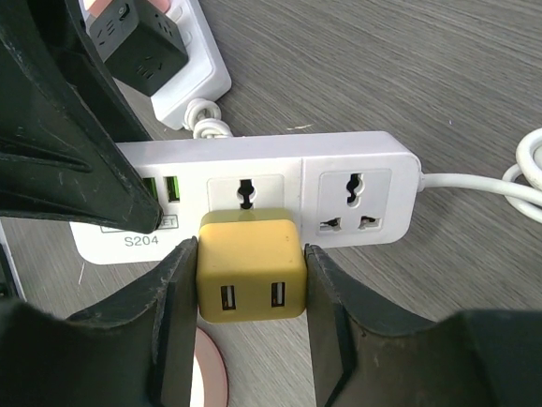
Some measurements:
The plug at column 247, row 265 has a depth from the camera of 13 cm.
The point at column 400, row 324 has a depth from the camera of 7 cm.
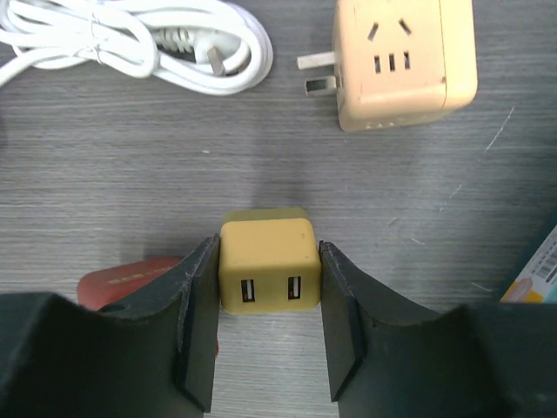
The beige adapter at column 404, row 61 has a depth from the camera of 15 cm.
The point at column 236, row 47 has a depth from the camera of 19 cm.
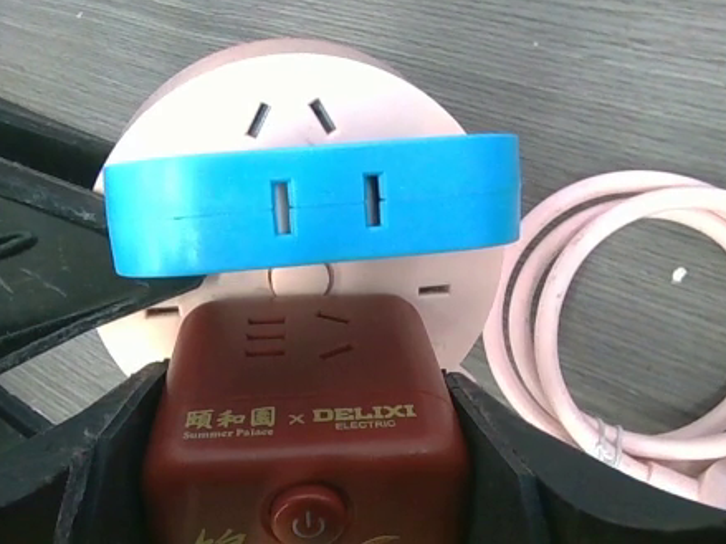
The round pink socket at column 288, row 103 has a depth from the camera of 13 cm.
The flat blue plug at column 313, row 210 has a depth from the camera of 11 cm.
